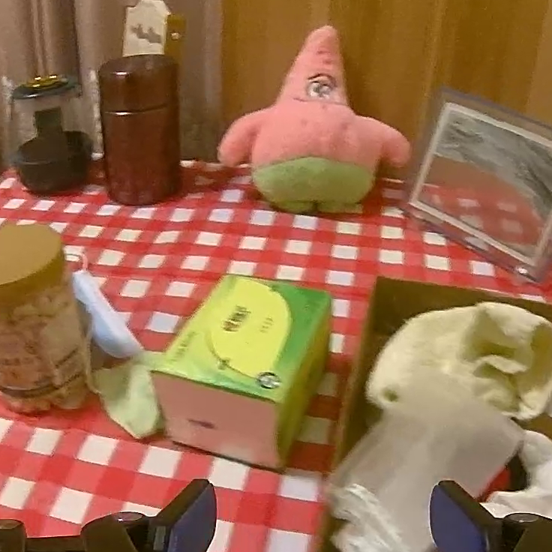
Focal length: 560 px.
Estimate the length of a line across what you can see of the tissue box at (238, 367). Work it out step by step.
True size ≈ 14.4 cm
Opposite edges: (211, 452), (266, 281)
Size in pixels = √((266 − 211)² + (452 − 281)²) = 180 px
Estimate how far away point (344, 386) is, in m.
0.49
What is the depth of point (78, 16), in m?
1.44
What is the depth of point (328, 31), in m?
0.66
